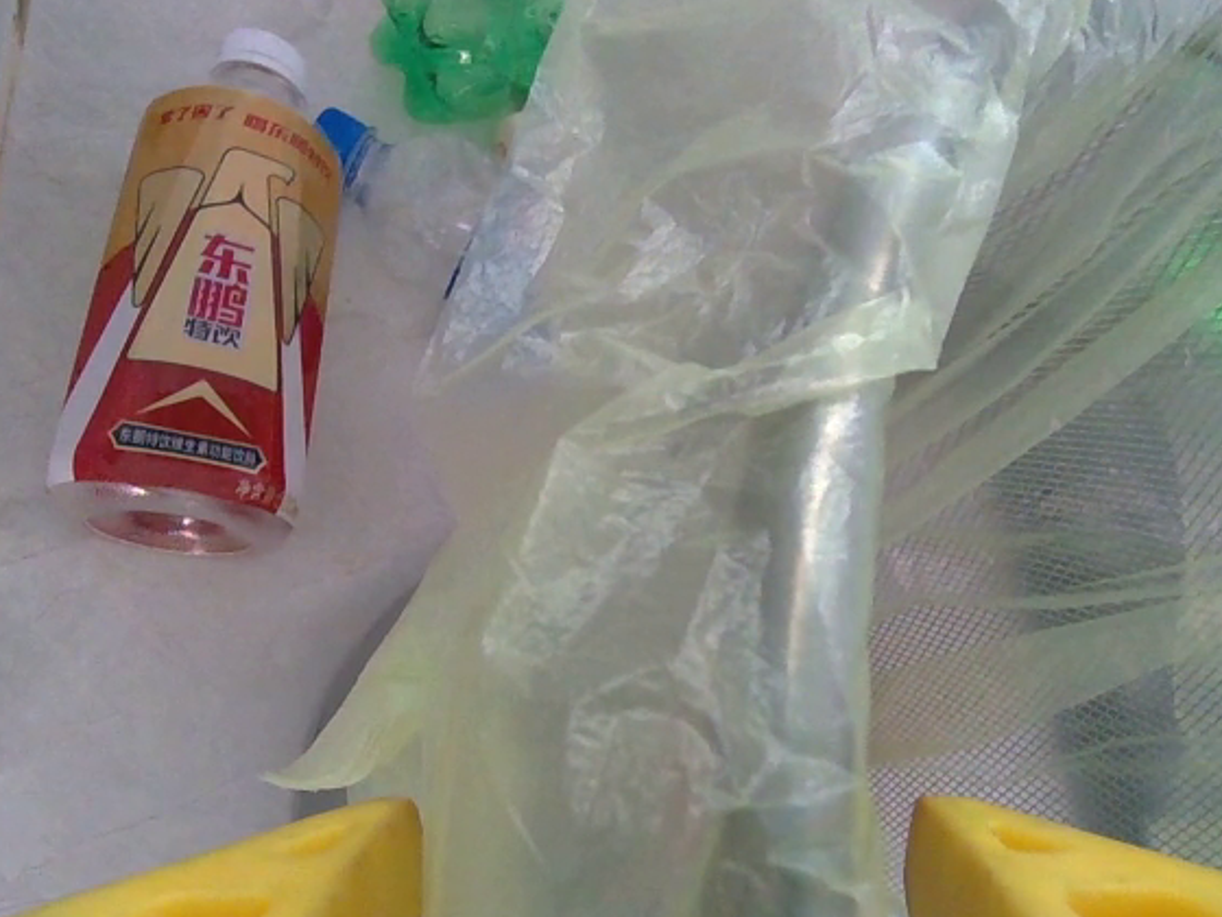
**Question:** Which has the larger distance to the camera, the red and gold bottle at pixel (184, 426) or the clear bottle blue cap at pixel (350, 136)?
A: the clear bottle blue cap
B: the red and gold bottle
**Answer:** A: the clear bottle blue cap

